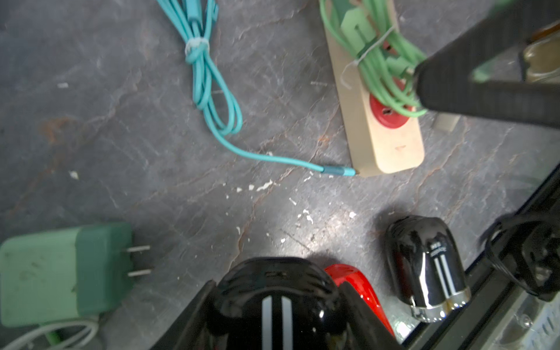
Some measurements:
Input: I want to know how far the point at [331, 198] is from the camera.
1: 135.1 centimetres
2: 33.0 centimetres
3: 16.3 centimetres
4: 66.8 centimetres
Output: 3
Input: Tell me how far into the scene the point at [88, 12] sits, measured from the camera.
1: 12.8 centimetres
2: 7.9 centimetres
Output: 1
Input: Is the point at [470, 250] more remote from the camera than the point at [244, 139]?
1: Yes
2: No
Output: 1
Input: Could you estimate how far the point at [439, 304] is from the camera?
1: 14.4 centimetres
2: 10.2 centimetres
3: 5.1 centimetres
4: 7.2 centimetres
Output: 1
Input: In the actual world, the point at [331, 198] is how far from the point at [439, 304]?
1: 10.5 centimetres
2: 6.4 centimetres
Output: 1
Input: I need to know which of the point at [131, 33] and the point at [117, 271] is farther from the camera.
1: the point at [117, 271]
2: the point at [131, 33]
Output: 2
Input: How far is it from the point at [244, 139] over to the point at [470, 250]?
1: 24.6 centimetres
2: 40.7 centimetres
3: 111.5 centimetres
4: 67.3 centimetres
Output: 1
